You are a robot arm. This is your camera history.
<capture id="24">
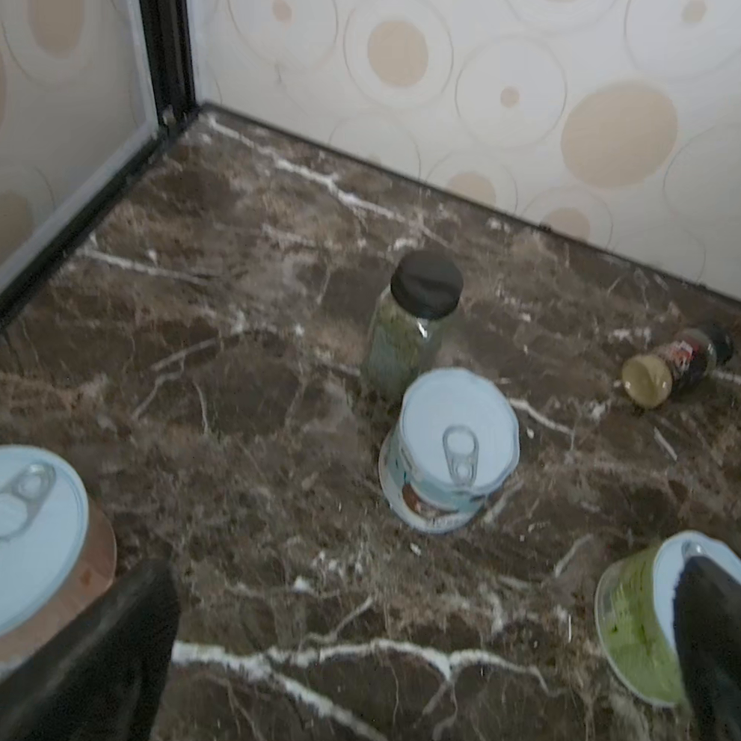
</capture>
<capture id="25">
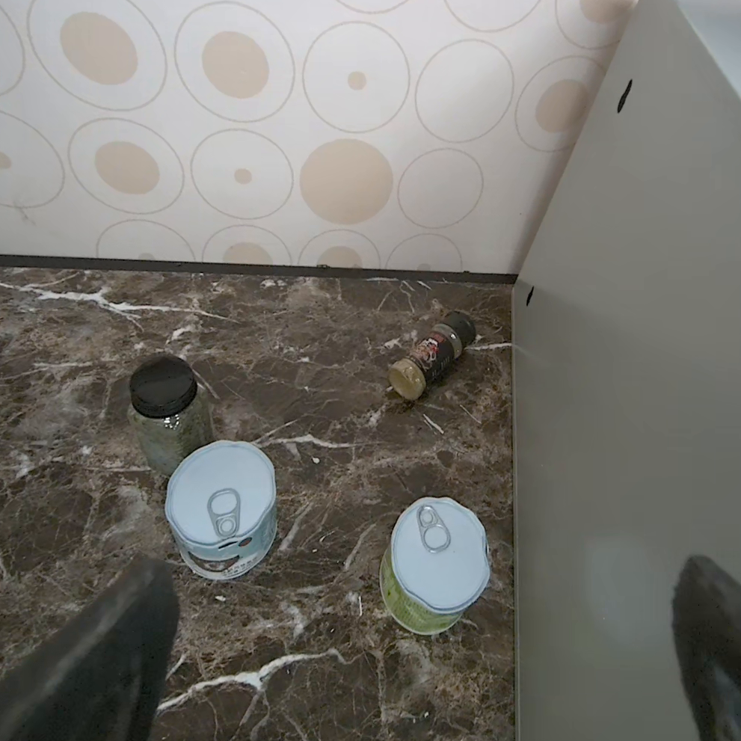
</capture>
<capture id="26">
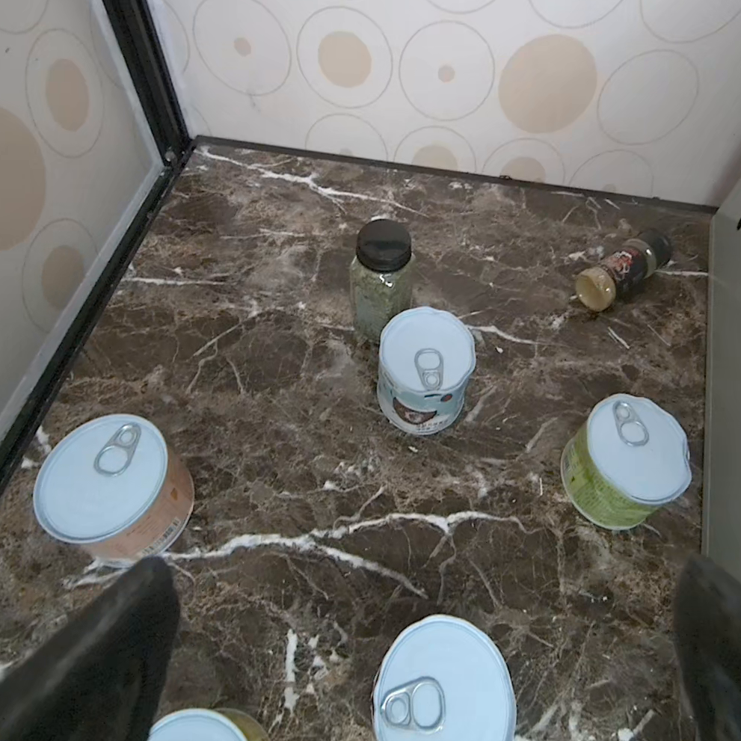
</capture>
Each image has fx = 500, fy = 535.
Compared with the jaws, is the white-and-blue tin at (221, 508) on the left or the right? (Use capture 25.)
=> left
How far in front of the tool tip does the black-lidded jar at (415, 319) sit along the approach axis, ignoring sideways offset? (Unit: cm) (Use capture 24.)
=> 20.3cm
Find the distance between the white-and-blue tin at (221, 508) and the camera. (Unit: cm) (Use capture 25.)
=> 35.5cm
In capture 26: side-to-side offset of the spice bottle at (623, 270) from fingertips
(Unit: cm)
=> right: 20.0cm
